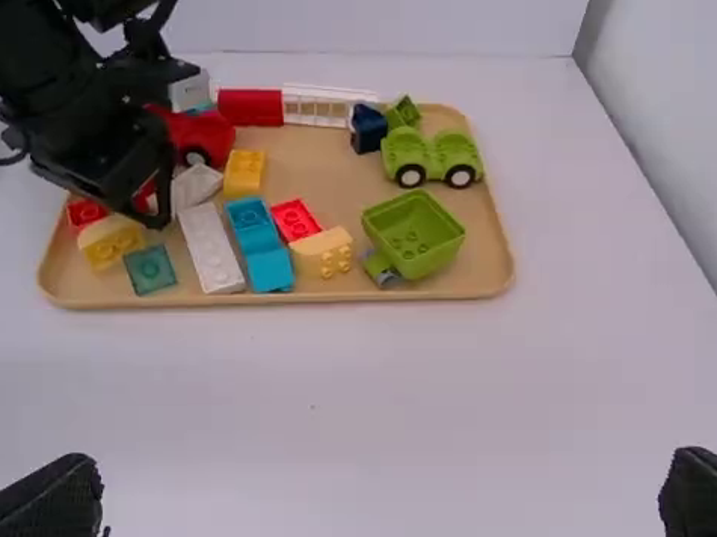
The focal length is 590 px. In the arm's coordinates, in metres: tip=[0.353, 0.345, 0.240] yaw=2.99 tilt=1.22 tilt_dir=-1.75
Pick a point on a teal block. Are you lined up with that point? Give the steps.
Teal block: pixel (150, 270)
Spot straight below the gripper: below the picture
Error right in the picture ≈ -0.163 m
Error up in the picture ≈ 0.279 m
Picture right, in the arm's axes = (cos(yaw), sin(yaw)) = (cos(2.99), sin(2.99)) = (-0.989, 0.151)
Picture up, in the arm's axes = (-sin(yaw), cos(yaw)) = (-0.151, -0.989)
Move = error right * picture right + error up * picture up = -0.163 * (-0.989, 0.151) + 0.279 * (-0.151, -0.989) = (0.119, -0.301) m
Goal = tip + move = (0.353, 0.345) + (0.119, -0.301) = (0.472, 0.044) m
Length of the move = sqrt(0.119^2 + (-0.301)^2) = 0.324 m
Lined up (within 0.02 m)? 0.324 >= 0.02, so no
